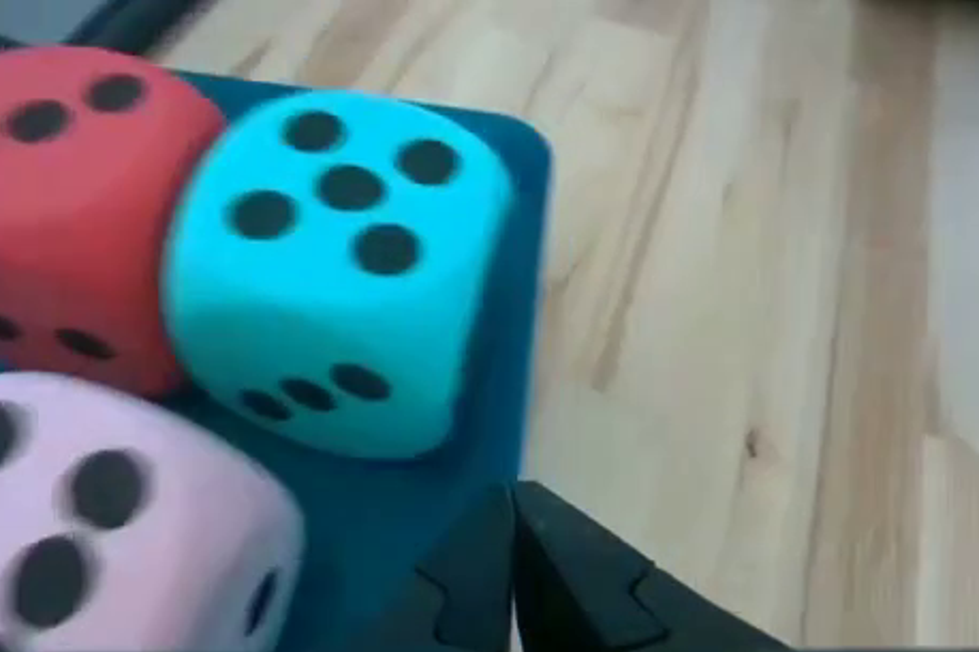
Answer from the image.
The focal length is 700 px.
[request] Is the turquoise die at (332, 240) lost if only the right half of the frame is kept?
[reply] yes
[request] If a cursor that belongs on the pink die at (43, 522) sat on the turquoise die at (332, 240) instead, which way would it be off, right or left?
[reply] right
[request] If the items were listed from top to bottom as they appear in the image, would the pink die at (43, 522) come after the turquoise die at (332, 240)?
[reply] yes
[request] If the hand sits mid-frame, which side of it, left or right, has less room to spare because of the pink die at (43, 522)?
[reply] left
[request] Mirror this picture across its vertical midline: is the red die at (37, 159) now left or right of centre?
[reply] right
